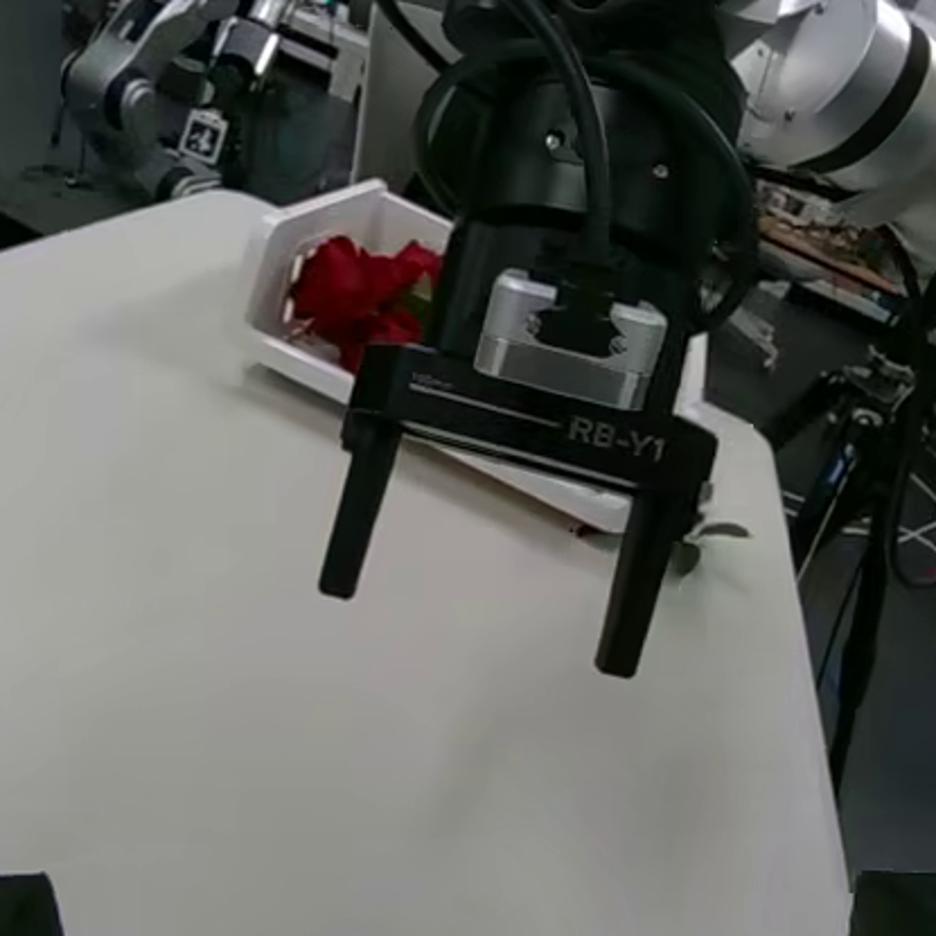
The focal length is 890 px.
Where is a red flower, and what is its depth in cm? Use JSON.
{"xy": [346, 296], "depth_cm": 71.3}
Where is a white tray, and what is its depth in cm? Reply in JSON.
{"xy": [278, 246], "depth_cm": 69.6}
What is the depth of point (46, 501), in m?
0.507
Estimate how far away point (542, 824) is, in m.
0.442
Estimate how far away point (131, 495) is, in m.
0.538
